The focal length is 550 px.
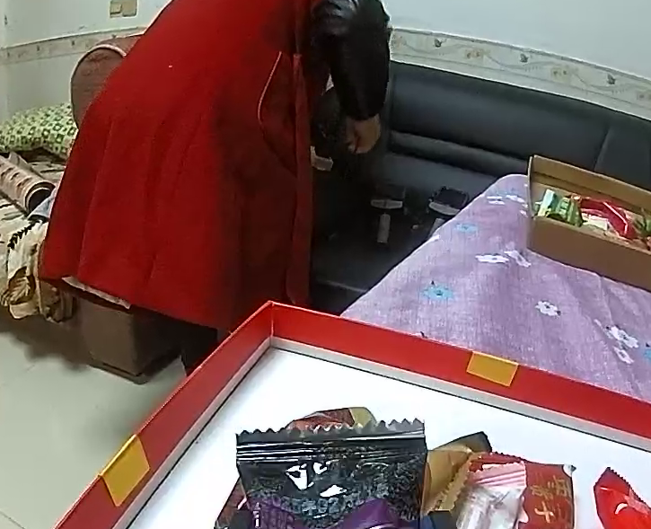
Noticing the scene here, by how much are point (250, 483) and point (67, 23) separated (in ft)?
9.572

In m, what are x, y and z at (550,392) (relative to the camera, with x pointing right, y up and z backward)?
(0.115, -0.062, -0.261)

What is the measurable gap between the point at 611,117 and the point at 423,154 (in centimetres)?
59.4

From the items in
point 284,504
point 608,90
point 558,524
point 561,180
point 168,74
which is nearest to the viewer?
point 284,504

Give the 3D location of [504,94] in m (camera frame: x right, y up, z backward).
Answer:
(0.530, 0.537, -1.582)

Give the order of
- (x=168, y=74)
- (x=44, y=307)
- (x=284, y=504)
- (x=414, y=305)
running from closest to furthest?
(x=284, y=504) → (x=414, y=305) → (x=168, y=74) → (x=44, y=307)

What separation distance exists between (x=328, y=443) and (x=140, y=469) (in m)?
0.109

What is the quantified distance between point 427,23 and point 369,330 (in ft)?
5.767

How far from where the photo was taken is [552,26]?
1.601 meters

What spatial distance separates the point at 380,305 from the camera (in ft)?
1.214

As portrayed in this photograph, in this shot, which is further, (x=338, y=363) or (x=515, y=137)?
(x=515, y=137)

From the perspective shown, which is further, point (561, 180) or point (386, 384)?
point (561, 180)

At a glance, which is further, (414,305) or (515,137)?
(515,137)

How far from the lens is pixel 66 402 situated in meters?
1.366

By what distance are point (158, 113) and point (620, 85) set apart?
1459 millimetres

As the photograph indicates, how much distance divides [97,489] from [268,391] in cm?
11.4

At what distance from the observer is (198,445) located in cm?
23.1

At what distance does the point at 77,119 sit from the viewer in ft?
3.979

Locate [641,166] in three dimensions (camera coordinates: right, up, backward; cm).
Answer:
(89.3, 32.4, -140.0)

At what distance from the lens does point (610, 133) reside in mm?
1444

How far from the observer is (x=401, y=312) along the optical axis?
0.363 m

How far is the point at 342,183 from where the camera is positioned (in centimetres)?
157.3

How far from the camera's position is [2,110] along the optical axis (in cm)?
274.1
